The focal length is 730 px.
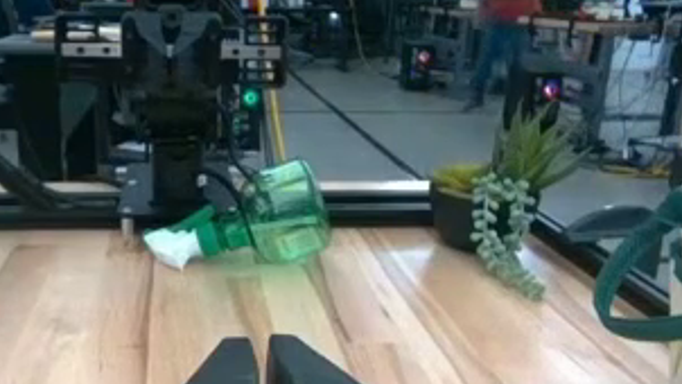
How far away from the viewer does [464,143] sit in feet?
15.92

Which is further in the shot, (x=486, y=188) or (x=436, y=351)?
(x=486, y=188)

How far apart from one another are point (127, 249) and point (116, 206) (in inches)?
3.00

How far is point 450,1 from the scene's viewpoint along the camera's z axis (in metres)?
5.91

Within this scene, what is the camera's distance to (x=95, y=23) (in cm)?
56.1

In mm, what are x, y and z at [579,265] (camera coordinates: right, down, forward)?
(212, 69, 722)

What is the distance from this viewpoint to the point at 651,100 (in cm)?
547.7

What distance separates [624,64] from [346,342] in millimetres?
5338

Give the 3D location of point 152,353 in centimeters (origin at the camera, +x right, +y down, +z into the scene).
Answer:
(-13.1, 11.2, 48.9)

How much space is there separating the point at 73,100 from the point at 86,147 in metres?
0.20

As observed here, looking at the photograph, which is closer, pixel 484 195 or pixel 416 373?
pixel 416 373

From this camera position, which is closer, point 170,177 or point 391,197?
point 170,177

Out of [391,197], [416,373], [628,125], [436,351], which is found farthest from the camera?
[628,125]

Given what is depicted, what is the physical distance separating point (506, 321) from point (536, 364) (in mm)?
68

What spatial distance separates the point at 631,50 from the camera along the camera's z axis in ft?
17.80

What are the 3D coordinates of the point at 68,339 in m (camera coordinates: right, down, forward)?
(-0.195, 0.106, 0.495)

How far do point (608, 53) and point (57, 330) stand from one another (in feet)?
17.08

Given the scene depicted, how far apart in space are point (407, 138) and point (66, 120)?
3.75 m

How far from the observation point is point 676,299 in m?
0.44

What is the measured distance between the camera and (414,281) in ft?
2.16

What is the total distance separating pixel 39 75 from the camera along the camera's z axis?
1141mm

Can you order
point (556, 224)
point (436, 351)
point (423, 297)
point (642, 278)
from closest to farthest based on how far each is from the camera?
point (436, 351)
point (423, 297)
point (642, 278)
point (556, 224)

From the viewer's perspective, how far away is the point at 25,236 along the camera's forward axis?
2.275 ft
